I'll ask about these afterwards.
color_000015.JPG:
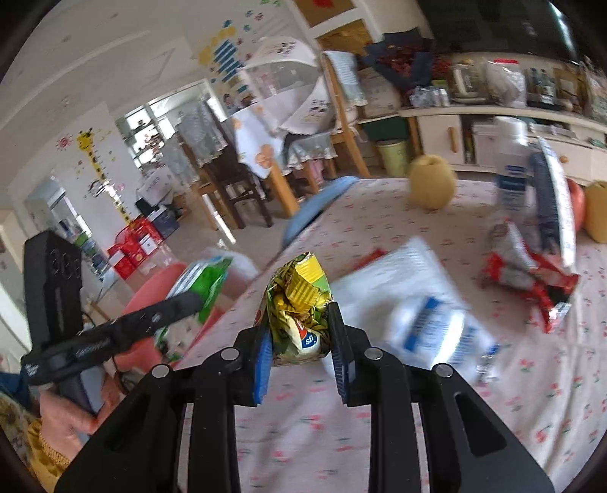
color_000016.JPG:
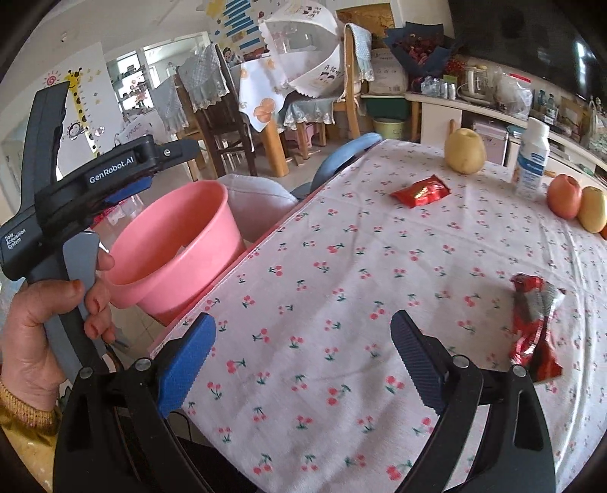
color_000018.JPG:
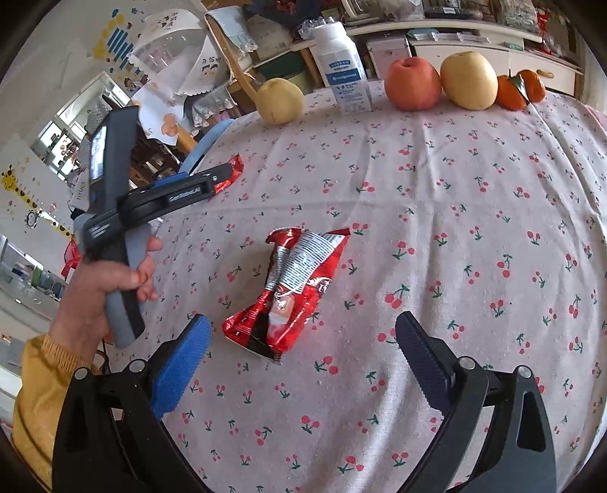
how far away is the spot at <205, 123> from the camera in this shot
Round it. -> 1.3 m.
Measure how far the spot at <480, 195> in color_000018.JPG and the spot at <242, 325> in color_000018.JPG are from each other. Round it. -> 0.2 m.
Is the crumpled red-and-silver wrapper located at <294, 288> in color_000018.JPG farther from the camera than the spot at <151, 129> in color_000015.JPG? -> No.
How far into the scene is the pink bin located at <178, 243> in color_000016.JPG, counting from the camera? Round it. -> 0.4 m.
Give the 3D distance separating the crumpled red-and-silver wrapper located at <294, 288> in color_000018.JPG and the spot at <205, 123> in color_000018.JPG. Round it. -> 1.6 m.
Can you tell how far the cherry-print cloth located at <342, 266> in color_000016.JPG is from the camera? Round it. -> 0.2 m.
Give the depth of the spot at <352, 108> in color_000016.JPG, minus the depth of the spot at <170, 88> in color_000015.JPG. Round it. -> -1.7 m.
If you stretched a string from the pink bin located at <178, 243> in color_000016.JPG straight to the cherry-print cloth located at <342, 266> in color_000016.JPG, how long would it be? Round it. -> 0.3 m.
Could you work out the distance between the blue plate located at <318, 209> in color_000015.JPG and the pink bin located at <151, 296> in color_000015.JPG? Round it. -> 0.4 m.
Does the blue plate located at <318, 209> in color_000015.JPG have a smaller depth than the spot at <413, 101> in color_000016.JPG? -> Yes.
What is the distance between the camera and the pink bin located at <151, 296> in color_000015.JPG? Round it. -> 0.4 m.
